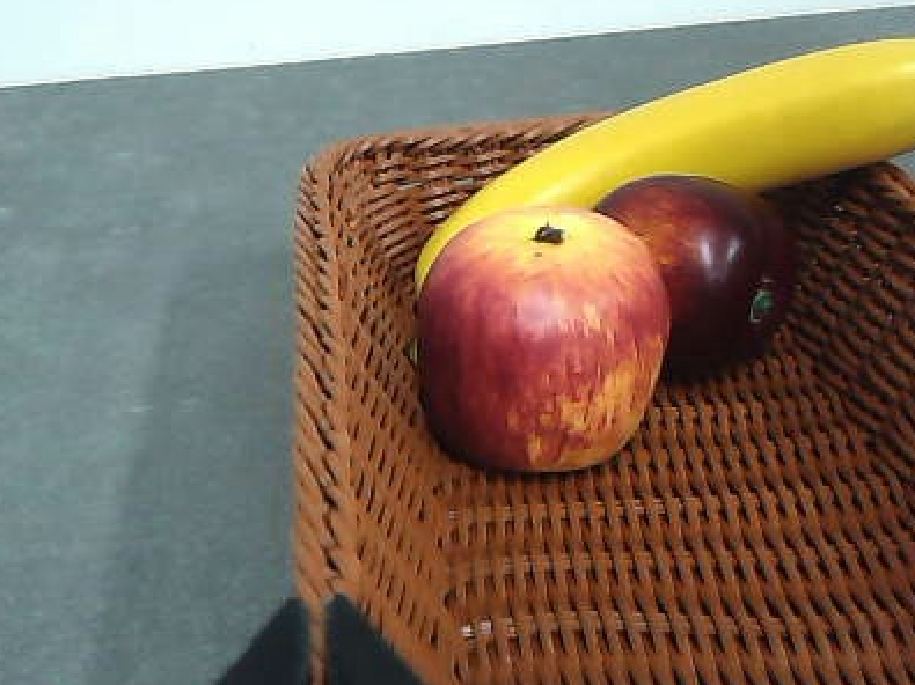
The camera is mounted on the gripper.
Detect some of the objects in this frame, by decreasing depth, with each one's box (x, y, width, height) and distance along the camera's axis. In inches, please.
1. red apple: [595, 174, 202, 203]; 12.4 in
2. red apple: [417, 208, 252, 264]; 10.7 in

